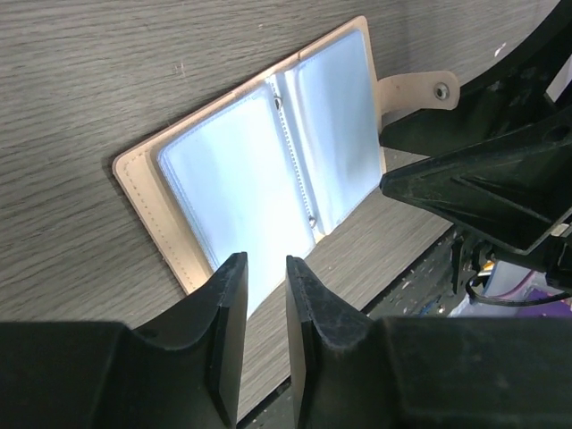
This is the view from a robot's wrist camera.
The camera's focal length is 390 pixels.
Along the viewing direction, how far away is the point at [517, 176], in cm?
Somewhere near 19.1 cm.
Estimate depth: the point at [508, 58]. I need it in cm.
Its depth is about 21.7 cm.
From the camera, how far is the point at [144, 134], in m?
Somewhere near 0.142 m.
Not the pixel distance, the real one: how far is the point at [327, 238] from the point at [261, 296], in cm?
6.1 cm
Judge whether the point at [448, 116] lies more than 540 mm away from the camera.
no
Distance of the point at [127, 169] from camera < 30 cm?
yes
